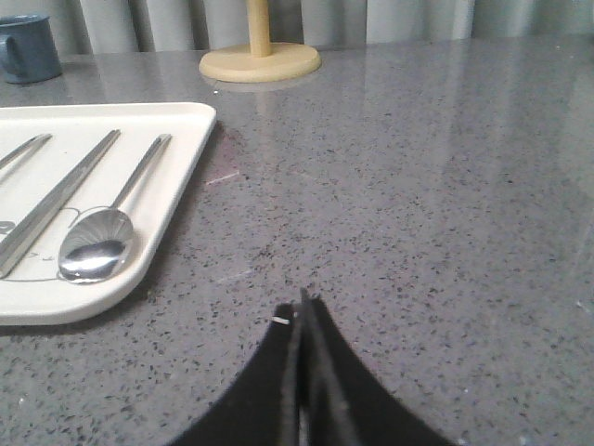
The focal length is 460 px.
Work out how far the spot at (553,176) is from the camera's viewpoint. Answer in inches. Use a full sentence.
The scene depth at the spot at (553,176) is 11.8 inches.
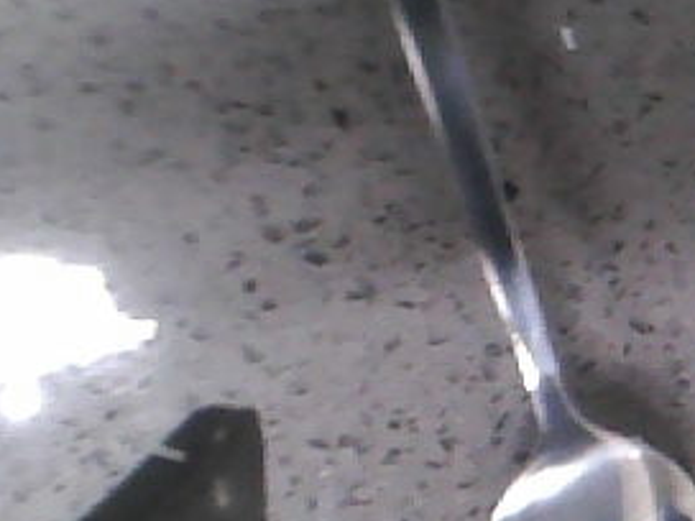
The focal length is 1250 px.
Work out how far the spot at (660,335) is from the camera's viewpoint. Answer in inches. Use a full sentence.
The scene depth at the spot at (660,335) is 7.6 inches.
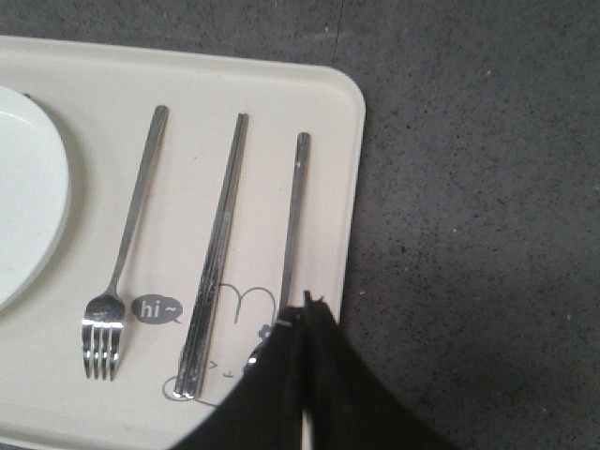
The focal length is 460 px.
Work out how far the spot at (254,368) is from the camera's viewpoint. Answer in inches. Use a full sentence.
The scene depth at the spot at (254,368) is 3.3 inches.
